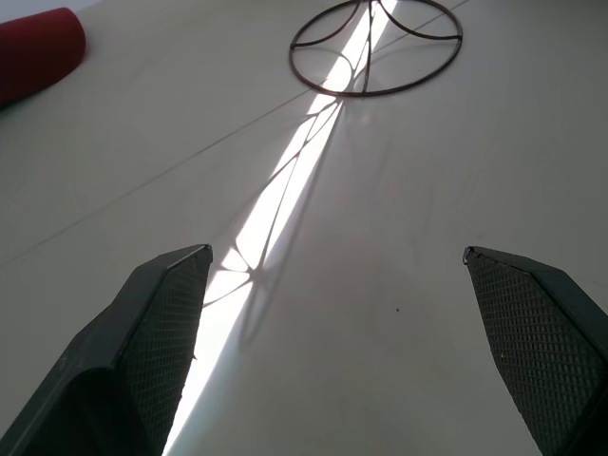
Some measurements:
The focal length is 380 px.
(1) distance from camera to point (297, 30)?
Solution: Roughly 38.2 centimetres.
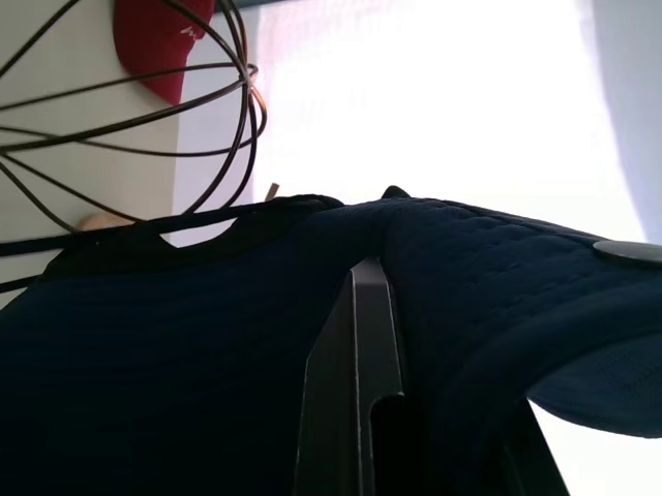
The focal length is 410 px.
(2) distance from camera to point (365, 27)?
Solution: Roughly 81.3 centimetres.
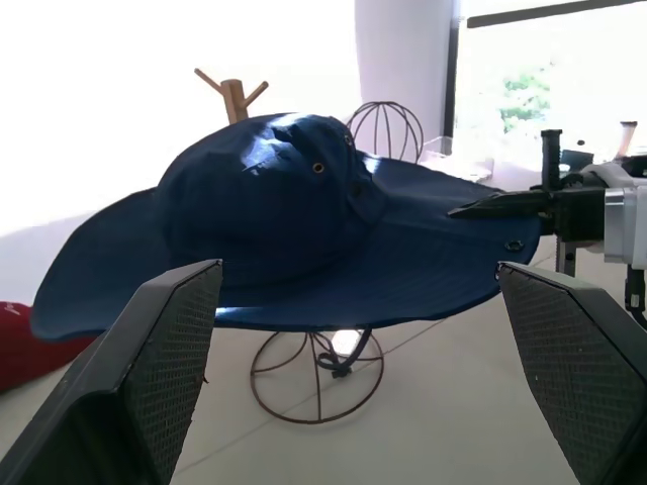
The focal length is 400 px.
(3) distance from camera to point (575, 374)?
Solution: Roughly 7.2 centimetres.
